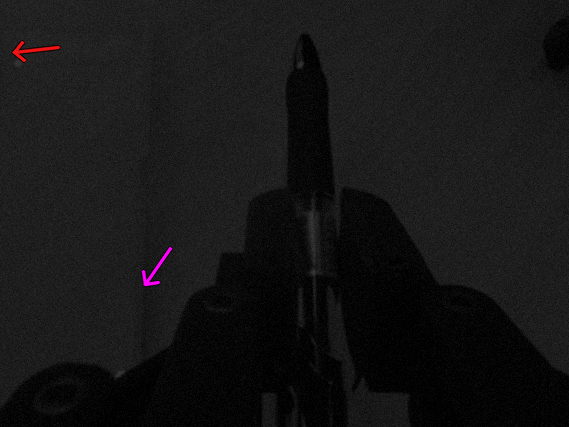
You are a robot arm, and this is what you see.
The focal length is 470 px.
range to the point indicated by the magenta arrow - 6.1 inches
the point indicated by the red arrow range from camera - 7.7 inches
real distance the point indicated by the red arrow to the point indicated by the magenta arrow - 4.9 inches
